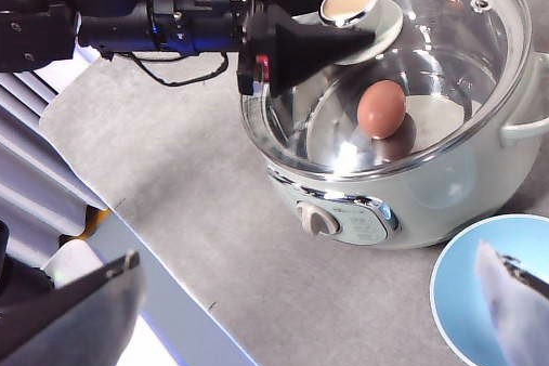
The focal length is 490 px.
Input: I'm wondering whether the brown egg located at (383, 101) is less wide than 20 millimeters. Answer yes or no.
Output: no
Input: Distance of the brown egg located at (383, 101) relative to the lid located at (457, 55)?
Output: 81 millimeters
